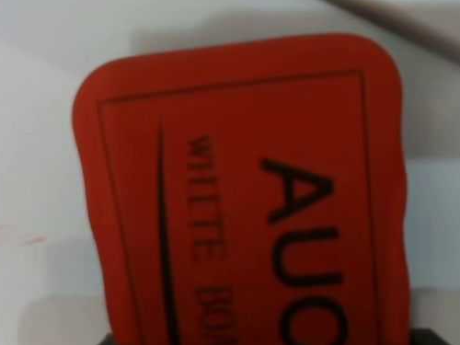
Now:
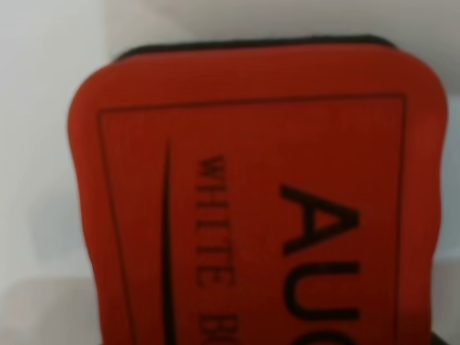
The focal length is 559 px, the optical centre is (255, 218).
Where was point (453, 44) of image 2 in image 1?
hidden
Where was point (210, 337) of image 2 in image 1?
moved
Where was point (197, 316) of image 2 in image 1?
moved
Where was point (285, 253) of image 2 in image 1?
moved
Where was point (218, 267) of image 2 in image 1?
moved
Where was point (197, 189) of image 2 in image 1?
moved
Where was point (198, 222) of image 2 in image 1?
moved
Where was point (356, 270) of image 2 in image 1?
moved
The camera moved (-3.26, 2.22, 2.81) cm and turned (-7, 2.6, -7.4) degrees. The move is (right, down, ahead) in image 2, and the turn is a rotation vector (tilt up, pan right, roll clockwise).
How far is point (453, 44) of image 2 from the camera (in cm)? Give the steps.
In image 1: hidden, so can't triangulate
Depth ~ 9.8 cm
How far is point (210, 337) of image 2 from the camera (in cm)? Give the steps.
In image 1: it moved, so can't triangulate
Depth ~ 9.6 cm
